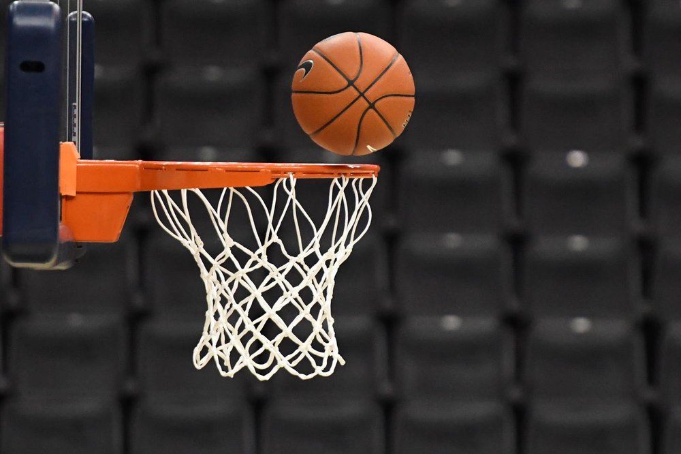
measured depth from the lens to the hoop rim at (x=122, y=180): 2.252m
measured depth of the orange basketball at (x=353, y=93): 2.286m
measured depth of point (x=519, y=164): 3.134m
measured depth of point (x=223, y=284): 2.430m
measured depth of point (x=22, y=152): 1.984m
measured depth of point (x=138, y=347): 3.042m
